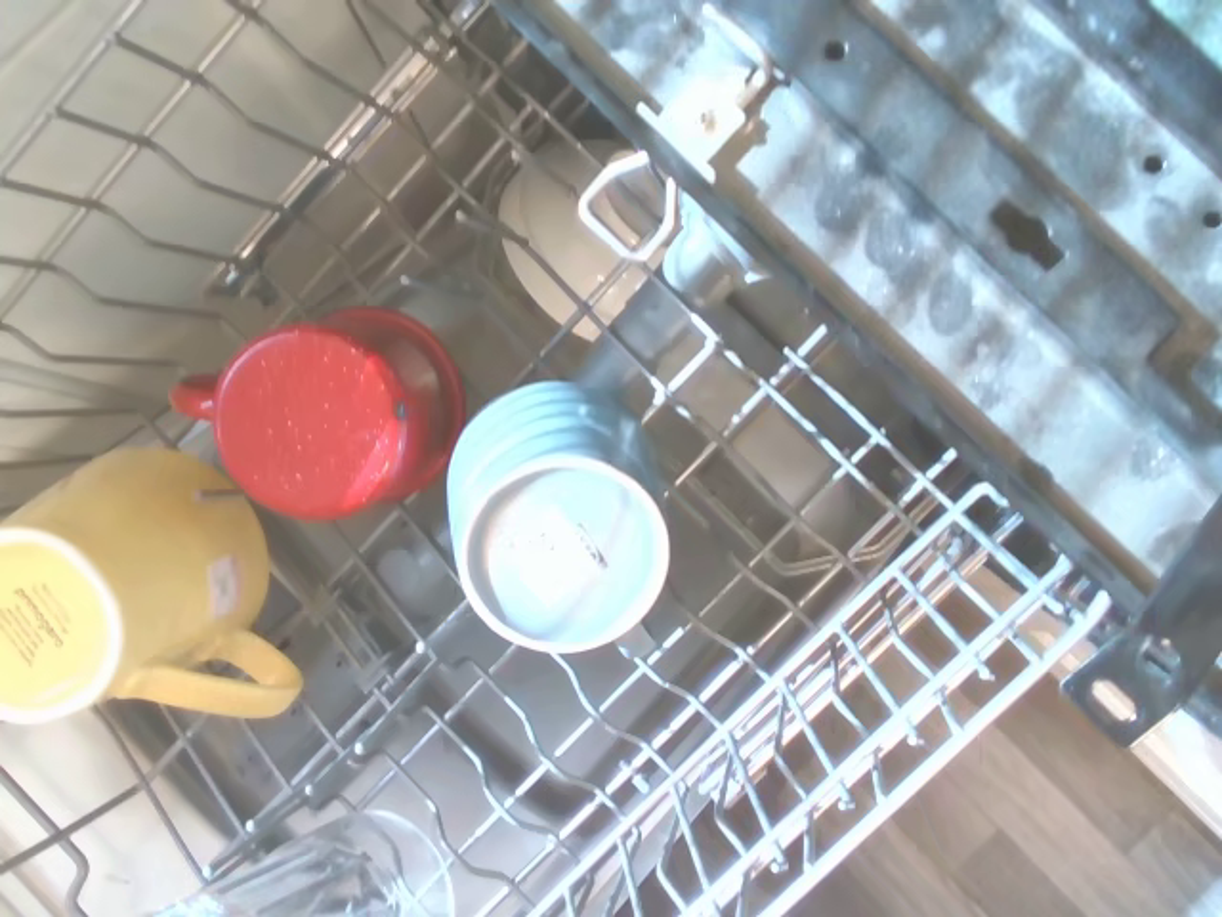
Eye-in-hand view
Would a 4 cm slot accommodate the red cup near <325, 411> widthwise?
no
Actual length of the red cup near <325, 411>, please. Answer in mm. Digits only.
111
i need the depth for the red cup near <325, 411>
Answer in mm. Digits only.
451
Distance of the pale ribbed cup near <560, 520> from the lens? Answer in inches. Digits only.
15.8
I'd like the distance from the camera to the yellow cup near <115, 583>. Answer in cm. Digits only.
44.3
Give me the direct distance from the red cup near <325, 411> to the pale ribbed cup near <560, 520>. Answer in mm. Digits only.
114
